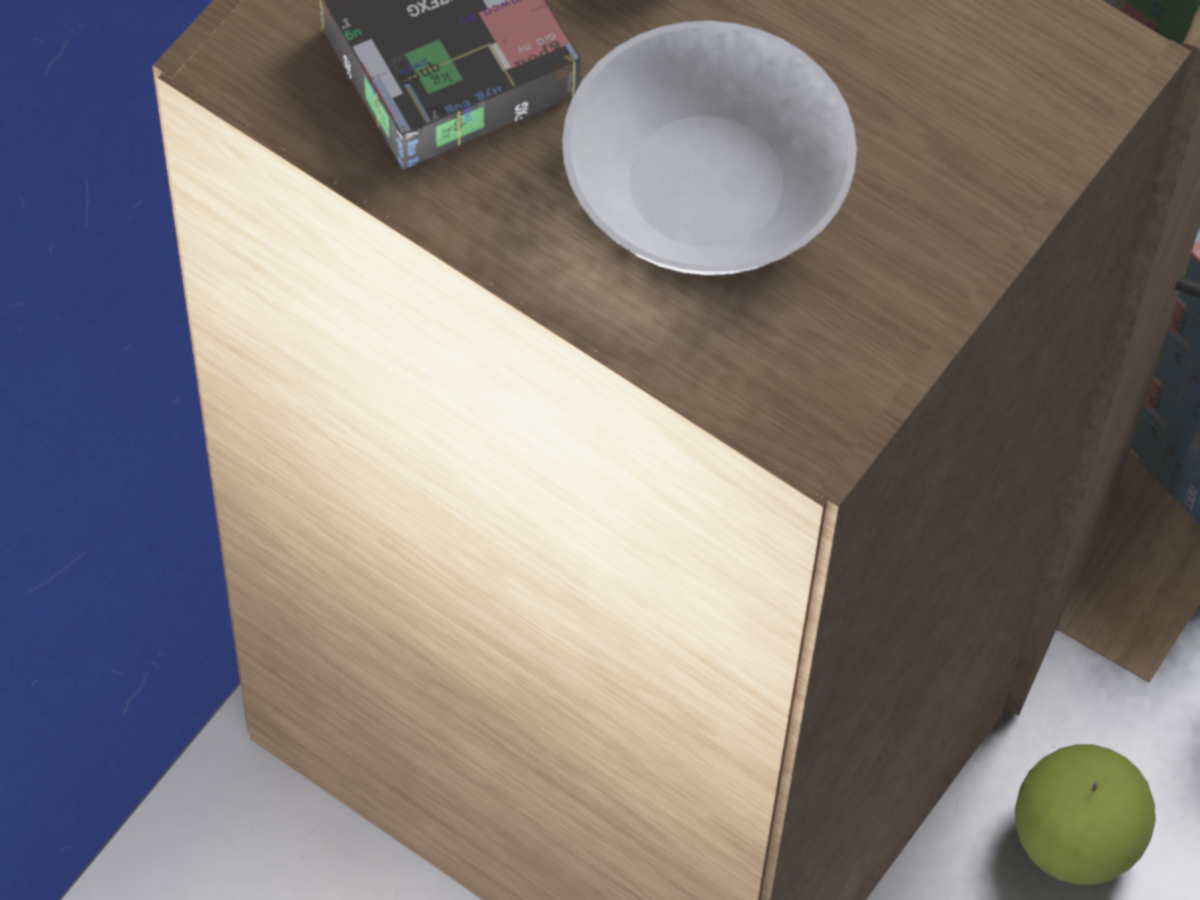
Query: Looking at this photo, what's the depth of point (458, 836), in m? Round it.
Result: 2.1 m
Query: So how far away from us is the bowl near (709, 147) in this picture, in m? Round it.
Result: 1.6 m
Query: Can you tell how far point (107, 374) is from the camera, in m? Round it.
Result: 3.1 m
